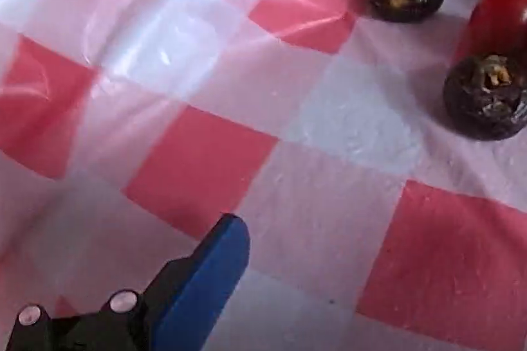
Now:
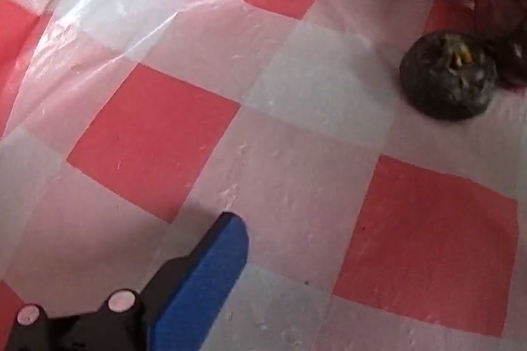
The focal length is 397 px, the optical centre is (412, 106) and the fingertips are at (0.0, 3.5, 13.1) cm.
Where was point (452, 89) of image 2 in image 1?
[482, 107]
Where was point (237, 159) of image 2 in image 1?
[273, 188]
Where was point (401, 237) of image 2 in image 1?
[424, 258]
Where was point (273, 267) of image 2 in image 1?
[300, 286]
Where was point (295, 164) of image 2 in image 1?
[325, 191]
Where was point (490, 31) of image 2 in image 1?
[526, 49]
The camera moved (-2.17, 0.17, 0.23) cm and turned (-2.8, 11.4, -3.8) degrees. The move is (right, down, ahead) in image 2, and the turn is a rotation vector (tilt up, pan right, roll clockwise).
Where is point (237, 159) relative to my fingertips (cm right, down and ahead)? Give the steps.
In image 1: (273, 188)
Lens distortion: significant, but it mostly cancels in the depth
With the camera's turn undone = (273, 188) rotated by (2.8, -11.4, 3.8) degrees = (173, 162)
Shift in x = 173 - 237 = -64 px
Pixels from centre = 173 - 412 = -239 px
Depth = (focal length * move right - pixels from centre * move ahead) / shift = (397 * (-2.17) - (-239) * 0.23) / (-64) = (-861.49 - (-54.97)) / (-64) = -806.52 / (-64) = 12.6 cm
Right of the camera ≈ -6.0 cm
Down from the camera ≈ 1.8 cm
Offset = (right, down, depth) - fingertips = (-6.0, 1.8, 12.6) - (0.0, 3.5, 13.1) = (-6.0, -1.7, -0.5) cm
Between the fingers? no
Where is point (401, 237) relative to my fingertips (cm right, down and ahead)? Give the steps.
In image 1: (424, 258)
Lens distortion: small
With the camera's turn undone = (424, 258) rotated by (2.8, -11.4, 3.8) degrees = (335, 236)
Shift in x = 335 - 401 = -66 px
Pixels from centre = 335 - 412 = -77 px
Depth = (focal length * move right - pixels from centre * move ahead) / shift = (397 * (-2.17) - (-77) * 0.23) / (-66) = (-861.49 - (-17.71)) / (-66) = -843.78 / (-66) = 12.8 cm
Right of the camera ≈ -0.4 cm
Down from the camera ≈ 4.4 cm
Offset = (right, down, depth) - fingertips = (-0.4, 4.4, 12.8) - (0.0, 3.5, 13.1) = (-0.4, 0.9, -0.3) cm
Between the fingers? yes
